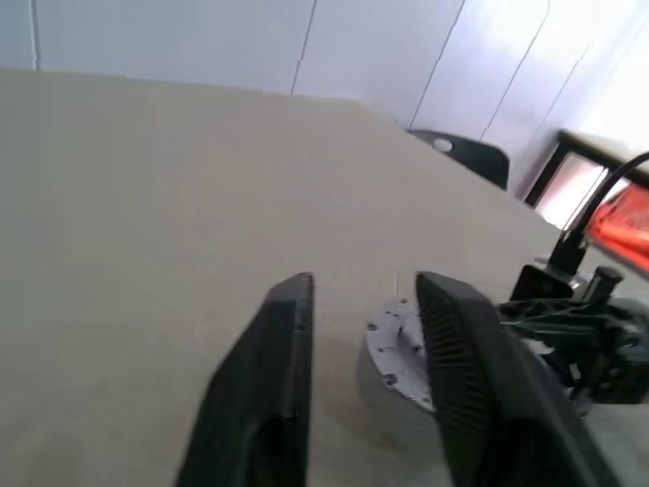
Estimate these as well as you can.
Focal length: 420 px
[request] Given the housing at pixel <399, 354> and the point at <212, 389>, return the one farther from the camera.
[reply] It would be the housing at pixel <399, 354>.
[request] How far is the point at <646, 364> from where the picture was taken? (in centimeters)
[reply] Maybe 20.0 cm.
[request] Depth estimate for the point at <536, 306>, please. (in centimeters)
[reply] 22.1 cm or so.
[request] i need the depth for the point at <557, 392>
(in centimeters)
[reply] Roughly 5.9 cm from the viewpoint.
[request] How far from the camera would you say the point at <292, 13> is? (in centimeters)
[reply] Somewhere near 64.3 cm.
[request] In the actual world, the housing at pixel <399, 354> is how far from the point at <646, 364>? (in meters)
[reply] Around 0.124 m.
